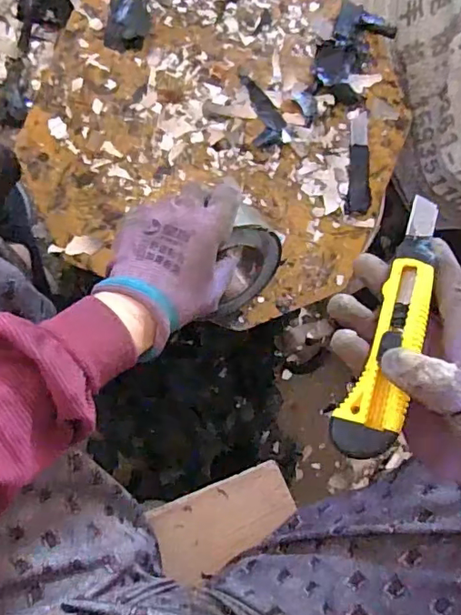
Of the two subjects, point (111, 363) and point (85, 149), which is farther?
point (85, 149)

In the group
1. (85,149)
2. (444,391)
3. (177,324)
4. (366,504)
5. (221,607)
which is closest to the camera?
(444,391)

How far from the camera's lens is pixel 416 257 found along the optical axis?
36.1 cm

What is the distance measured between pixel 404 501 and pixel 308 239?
0.265 metres

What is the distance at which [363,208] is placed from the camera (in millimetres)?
543

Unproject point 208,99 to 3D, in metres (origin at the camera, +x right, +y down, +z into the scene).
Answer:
(-0.022, -0.212, 0.540)

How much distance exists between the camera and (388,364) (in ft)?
1.053

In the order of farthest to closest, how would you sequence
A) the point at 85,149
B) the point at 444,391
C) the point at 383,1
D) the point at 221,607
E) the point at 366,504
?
1. the point at 383,1
2. the point at 85,149
3. the point at 366,504
4. the point at 221,607
5. the point at 444,391

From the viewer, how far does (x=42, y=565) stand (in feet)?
1.205

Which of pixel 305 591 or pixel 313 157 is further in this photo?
pixel 313 157

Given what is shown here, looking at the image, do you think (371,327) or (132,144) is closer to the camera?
(371,327)

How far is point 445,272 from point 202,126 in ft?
0.988

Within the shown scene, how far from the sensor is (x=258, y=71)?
0.545 meters

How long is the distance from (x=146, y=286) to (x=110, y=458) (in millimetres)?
485

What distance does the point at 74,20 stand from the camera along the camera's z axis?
535 millimetres

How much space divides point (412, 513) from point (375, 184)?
0.322 meters

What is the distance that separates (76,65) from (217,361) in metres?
0.404

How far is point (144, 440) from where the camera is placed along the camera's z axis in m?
0.730

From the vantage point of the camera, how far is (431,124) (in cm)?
64.3

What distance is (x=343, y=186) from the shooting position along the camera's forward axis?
544 mm

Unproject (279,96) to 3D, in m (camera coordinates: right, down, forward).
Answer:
(0.051, -0.216, 0.542)

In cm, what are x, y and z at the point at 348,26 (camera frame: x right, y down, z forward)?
(12.4, -29.4, 55.4)

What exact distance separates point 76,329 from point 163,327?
59 mm
